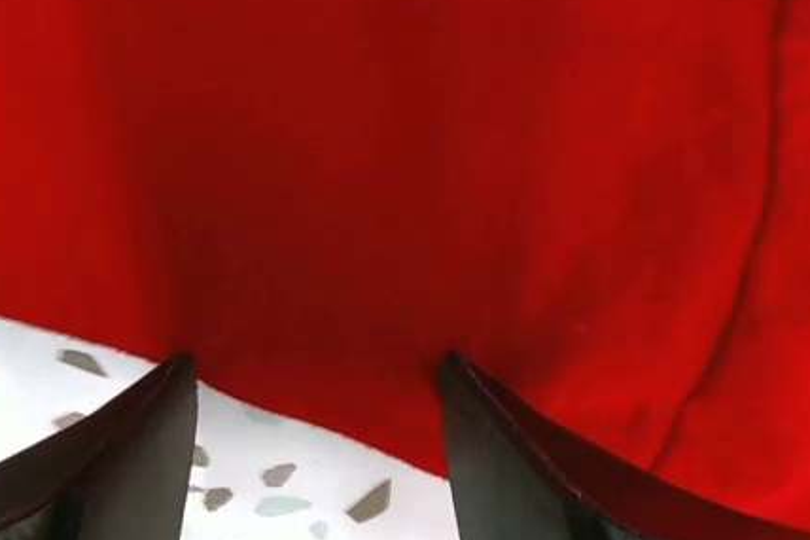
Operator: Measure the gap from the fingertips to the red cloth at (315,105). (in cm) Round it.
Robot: It measures 6 centimetres.
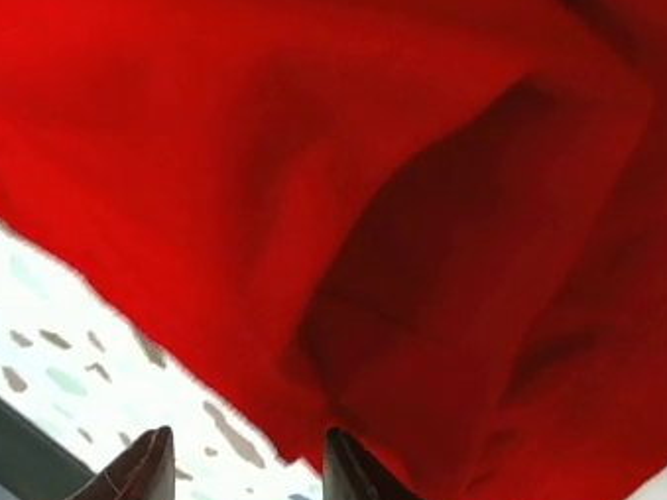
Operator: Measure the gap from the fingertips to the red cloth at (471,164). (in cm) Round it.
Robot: It measures 7 centimetres.
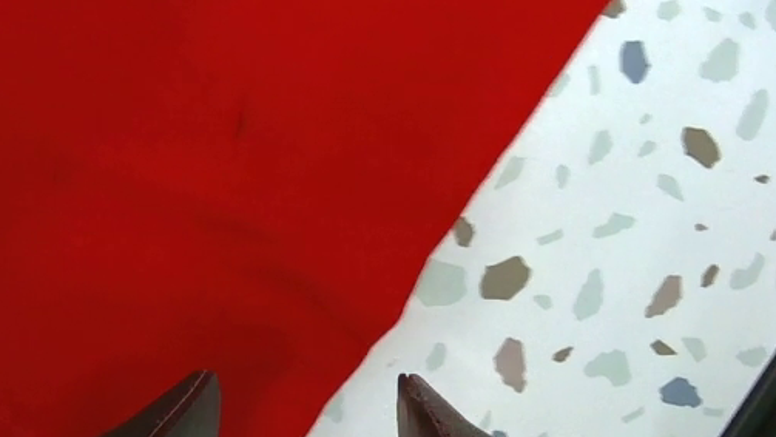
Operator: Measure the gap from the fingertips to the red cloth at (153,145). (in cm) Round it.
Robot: It measures 10 centimetres.
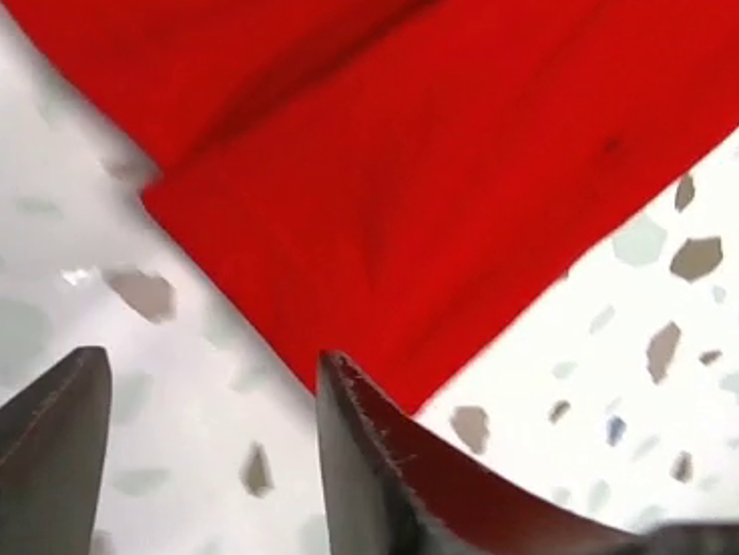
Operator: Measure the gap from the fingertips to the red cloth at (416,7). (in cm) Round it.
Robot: It measures 11 centimetres.
